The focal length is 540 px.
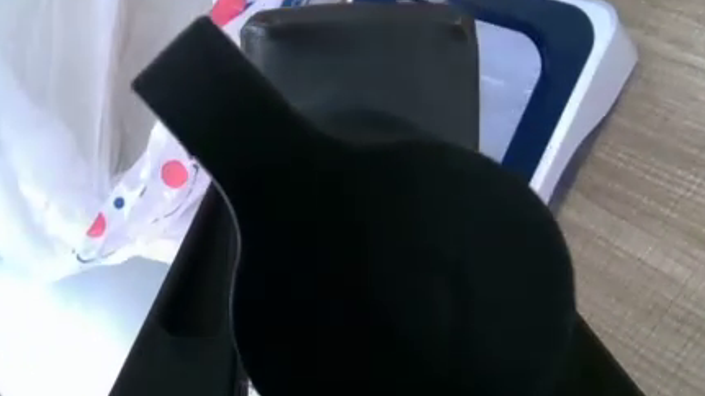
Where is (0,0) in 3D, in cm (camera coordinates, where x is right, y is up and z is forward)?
(-20.2, 11.4, 28.5)

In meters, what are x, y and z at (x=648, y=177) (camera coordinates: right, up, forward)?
(0.106, 0.007, 0.207)

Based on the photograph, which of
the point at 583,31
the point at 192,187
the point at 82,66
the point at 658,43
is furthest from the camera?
the point at 82,66

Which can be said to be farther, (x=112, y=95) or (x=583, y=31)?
(x=112, y=95)

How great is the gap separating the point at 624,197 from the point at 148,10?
11.19 inches

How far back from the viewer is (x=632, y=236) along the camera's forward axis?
0.21 meters

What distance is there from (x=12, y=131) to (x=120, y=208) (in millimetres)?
124

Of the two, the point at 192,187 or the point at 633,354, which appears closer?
the point at 633,354

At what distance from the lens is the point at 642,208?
207 mm

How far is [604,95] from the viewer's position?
0.18m

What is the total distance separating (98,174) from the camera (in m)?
0.35

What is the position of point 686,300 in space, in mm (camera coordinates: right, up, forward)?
(115, -36, 201)

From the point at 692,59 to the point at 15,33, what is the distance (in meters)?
0.34

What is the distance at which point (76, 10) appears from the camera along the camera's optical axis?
0.32 m

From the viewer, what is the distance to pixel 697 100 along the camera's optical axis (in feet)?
0.66

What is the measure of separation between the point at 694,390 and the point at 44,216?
0.33 metres

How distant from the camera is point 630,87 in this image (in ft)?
0.69

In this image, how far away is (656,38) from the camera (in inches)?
8.14

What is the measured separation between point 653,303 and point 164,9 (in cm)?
29.6

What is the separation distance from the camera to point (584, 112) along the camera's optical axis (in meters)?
0.17

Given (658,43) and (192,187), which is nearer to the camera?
(658,43)

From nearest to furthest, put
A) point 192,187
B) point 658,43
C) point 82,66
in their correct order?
1. point 658,43
2. point 192,187
3. point 82,66
